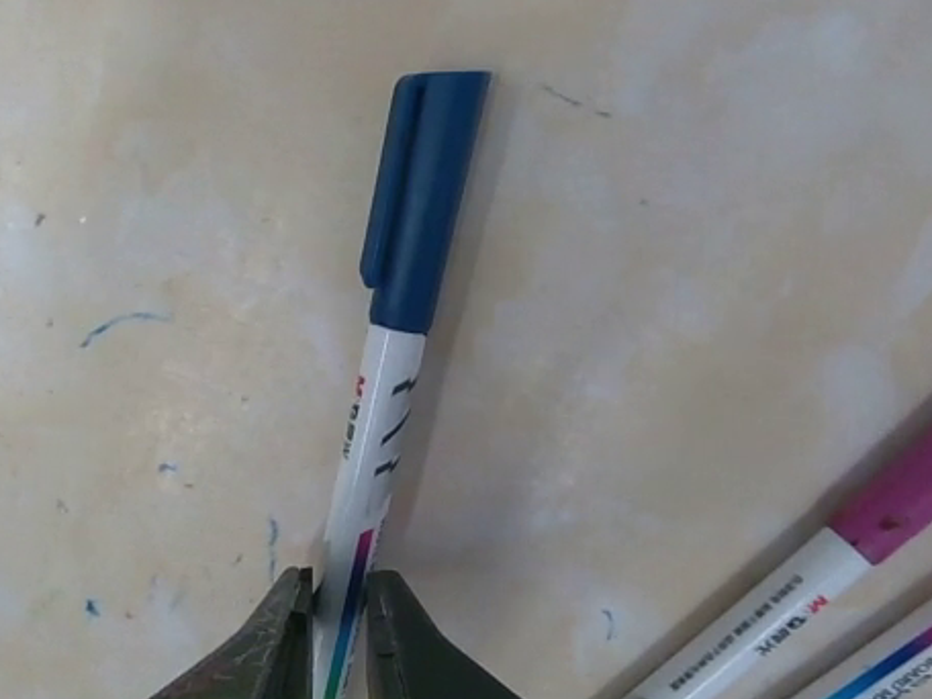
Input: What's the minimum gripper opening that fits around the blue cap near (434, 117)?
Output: 1.4 centimeters.
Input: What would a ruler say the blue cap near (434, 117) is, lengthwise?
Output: 4.0 centimeters.
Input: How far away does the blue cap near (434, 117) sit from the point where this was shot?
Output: 12.4 centimeters.
